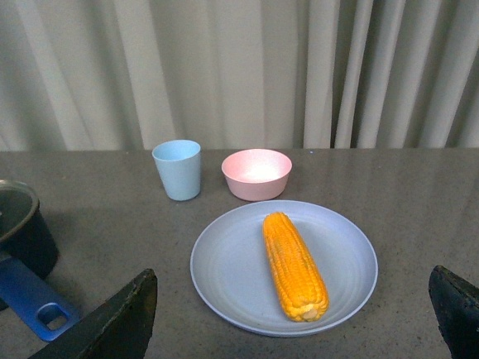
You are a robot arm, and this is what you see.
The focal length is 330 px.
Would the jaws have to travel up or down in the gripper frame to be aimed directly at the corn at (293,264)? Down.
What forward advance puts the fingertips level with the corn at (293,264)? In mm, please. 199 millimeters.
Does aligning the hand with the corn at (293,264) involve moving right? Yes.
